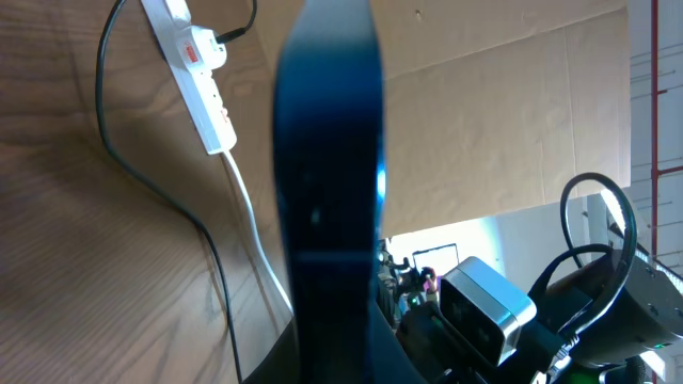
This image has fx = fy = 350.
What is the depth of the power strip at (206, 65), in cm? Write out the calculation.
Real span ≈ 6.6 cm
Endpoints: (176, 79), (226, 57)
Span in the image = √((226 - 176)² + (79 - 57)²) = 55 px
Depth = focal length · real span / span in the image = 350 · 6.6 / 55 = 42.0 cm
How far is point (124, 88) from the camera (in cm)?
33.5
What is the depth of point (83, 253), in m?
0.253
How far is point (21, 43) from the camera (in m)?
0.245
